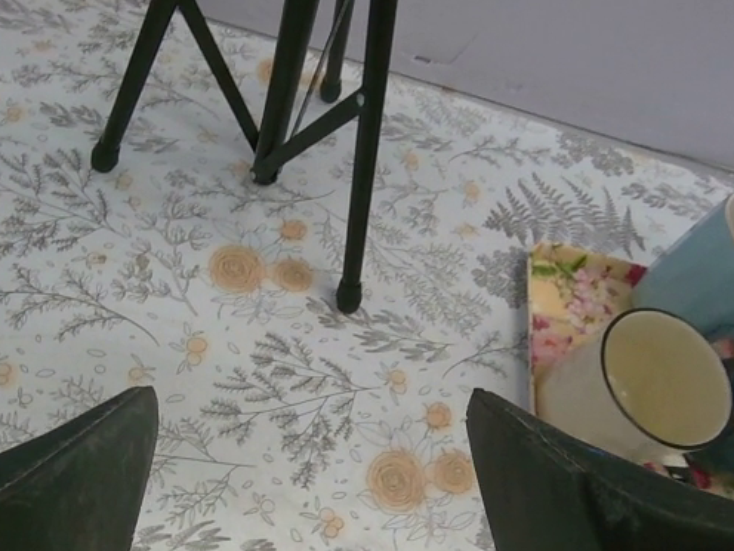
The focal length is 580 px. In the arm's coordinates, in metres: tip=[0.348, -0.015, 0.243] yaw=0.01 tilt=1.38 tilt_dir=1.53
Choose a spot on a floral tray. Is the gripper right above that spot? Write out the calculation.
Floral tray: pixel (577, 288)
Going straight down, the gripper lands at: (226, 539)
Gap right in the image ≈ 0.267 m
Gap up in the image ≈ 0.202 m
Image right, in the arm's axes = (cos(yaw), sin(yaw)) = (cos(0.01), sin(0.01)) = (1.000, 0.010)
Image up, in the arm's axes = (-sin(yaw), cos(yaw)) = (-0.010, 1.000)
Move = gap right × image right + gap up × image up = 0.267 × (1.000, 0.010) + 0.202 × (-0.010, 1.000) = (0.265, 0.205) m
Target = tip + move = (0.348, -0.015) + (0.265, 0.205) = (0.613, 0.190) m
Distance to move = √(0.265² + 0.205²) = 0.335 m
Lined up (within 0.02 m)? 0.335 ≥ 0.02, so no
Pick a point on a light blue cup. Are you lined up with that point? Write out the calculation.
Light blue cup: pixel (733, 270)
Going straight down, the gripper lands at: (226, 539)
Gap right in the image ≈ 0.304 m
Gap up in the image ≈ 0.160 m
Image right, in the arm's axes = (cos(yaw), sin(yaw)) = (cos(0.01), sin(0.01)) = (1.000, 0.010)
Image up, in the arm's axes = (-sin(yaw), cos(yaw)) = (-0.010, 1.000)
Move = gap right × image right + gap up × image up = 0.304 × (1.000, 0.010) + 0.160 × (-0.010, 1.000) = (0.302, 0.163) m
Target = tip + move = (0.348, -0.015) + (0.302, 0.163) = (0.650, 0.148) m
Distance to move = √(0.302² + 0.163²) = 0.343 m
Lined up (within 0.02 m)? 0.343 ≥ 0.02, so no
